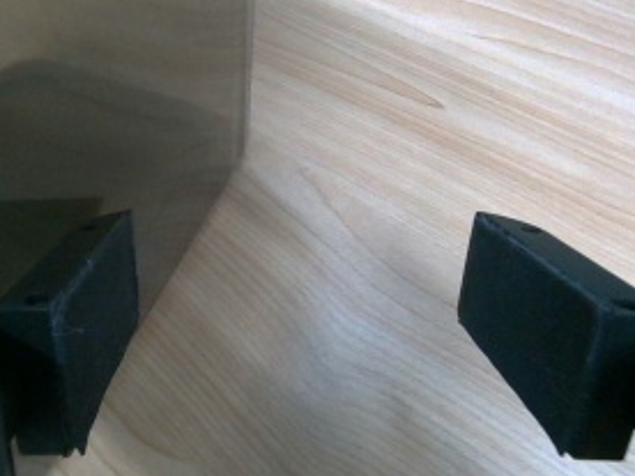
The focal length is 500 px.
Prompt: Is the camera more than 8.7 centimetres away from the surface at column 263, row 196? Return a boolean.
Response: True

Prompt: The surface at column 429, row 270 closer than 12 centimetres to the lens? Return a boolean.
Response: False

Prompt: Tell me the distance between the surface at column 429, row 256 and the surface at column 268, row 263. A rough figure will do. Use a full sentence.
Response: The surface at column 268, row 263 lies at a distance from the surface at column 429, row 256 of about 5 centimetres.

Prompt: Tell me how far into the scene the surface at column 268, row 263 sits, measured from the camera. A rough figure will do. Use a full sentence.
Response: In this image, the depth of the surface at column 268, row 263 is roughly 16 centimetres.

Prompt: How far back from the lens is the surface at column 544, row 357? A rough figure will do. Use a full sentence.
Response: In this image, the depth of the surface at column 544, row 357 is roughly 8 centimetres.

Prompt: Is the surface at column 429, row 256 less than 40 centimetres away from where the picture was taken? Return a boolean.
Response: True

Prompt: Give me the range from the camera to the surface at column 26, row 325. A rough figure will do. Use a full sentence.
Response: From the lens, the surface at column 26, row 325 is about 6 centimetres away.

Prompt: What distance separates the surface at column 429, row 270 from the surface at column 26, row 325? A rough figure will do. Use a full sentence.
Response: In the real scene, the surface at column 429, row 270 and the surface at column 26, row 325 are separated by 12 centimetres, point to point.

